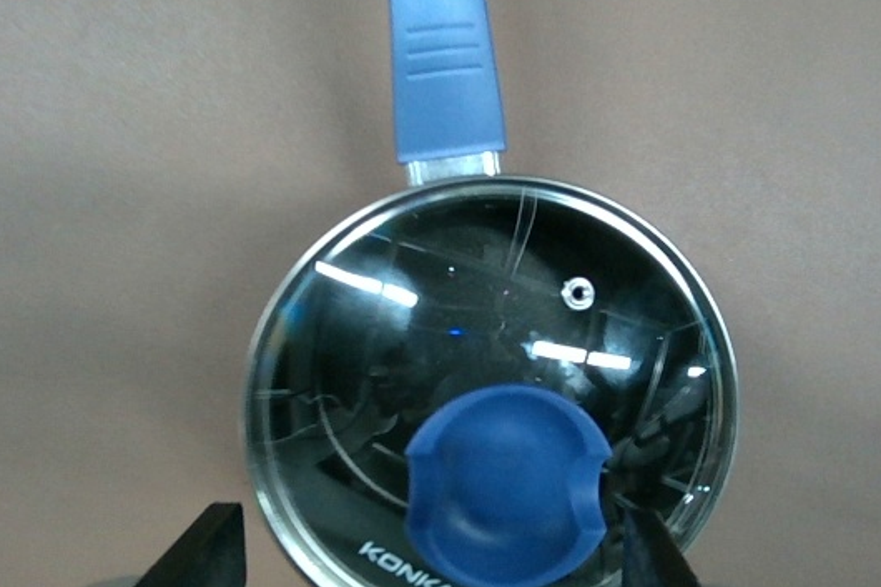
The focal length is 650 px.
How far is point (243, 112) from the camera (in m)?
0.28
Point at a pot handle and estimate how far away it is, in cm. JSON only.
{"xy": [438, 29], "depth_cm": 19.9}
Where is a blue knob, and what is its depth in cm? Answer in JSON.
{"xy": [509, 486], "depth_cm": 17.8}
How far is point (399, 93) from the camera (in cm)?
20.9
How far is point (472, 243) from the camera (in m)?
0.21
